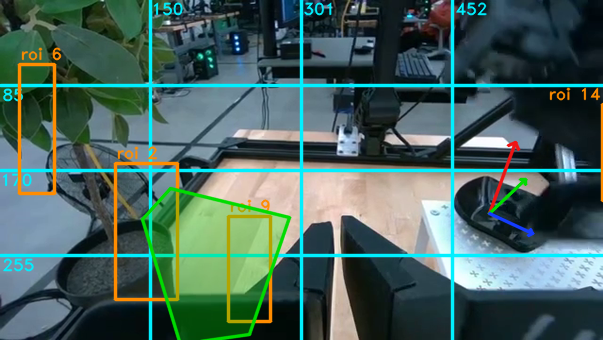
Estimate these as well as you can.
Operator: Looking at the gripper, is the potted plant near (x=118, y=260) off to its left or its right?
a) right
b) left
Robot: b
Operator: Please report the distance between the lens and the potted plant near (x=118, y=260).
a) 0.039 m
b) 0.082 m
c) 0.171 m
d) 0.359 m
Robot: d
